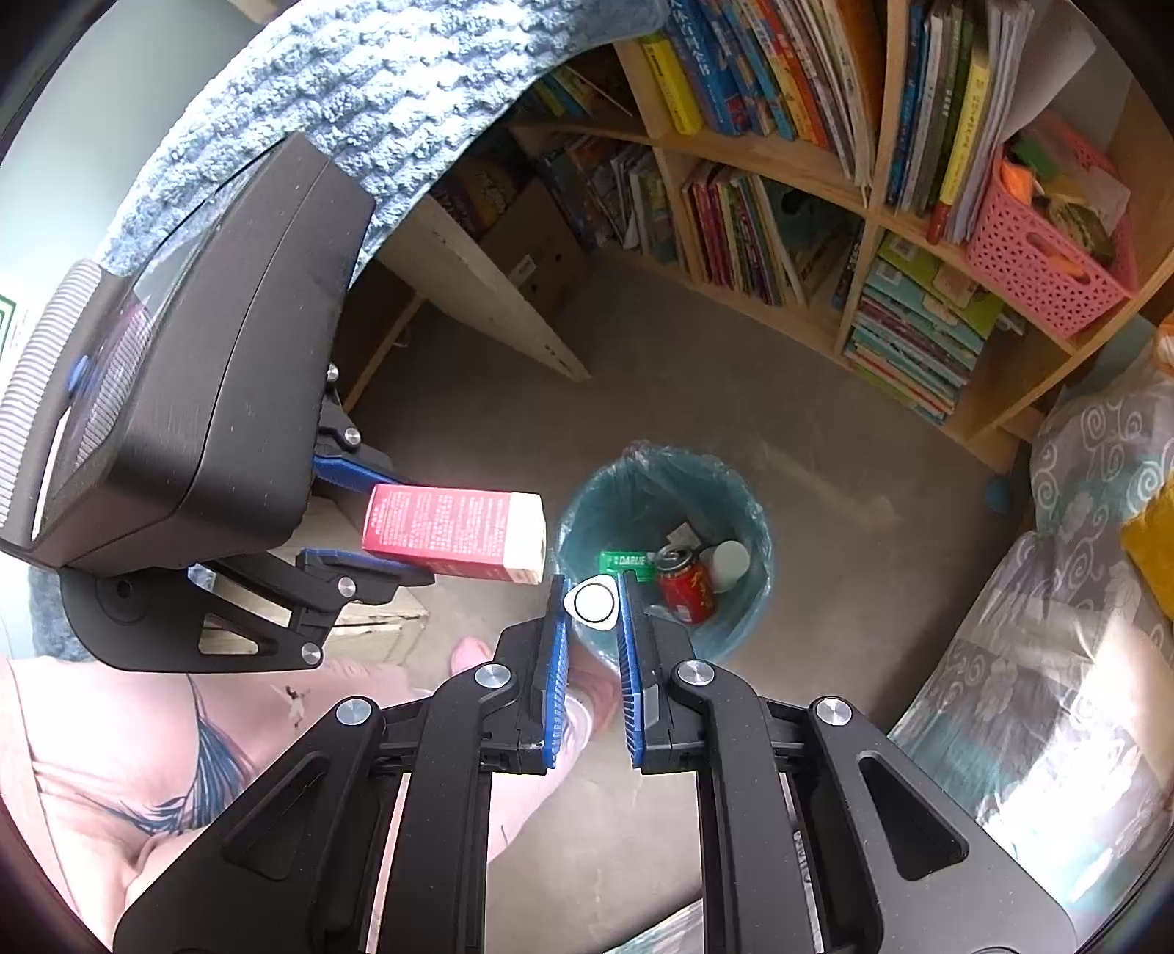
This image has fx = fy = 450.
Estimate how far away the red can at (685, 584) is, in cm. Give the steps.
True span ~ 7.0 cm
Edge pixels: (660, 593), (709, 576)
Span in pixels = sqrt((709 - 660)**2 + (593 - 576)**2) = 52 px
Depth = focal length * true span / span in pixels = 450 * 7.0 / 52 = 60.6 cm
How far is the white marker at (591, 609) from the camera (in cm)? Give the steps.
True span ~ 1.4 cm
Edge pixels: (591, 578), (592, 630)
Span in pixels = sqrt((592 - 591)**2 + (630 - 578)**2) = 52 px
Depth = focal length * true span / span in pixels = 450 * 1.4 / 52 = 12.1 cm
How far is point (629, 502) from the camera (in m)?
0.558
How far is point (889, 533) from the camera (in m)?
0.612
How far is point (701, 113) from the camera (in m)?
0.410
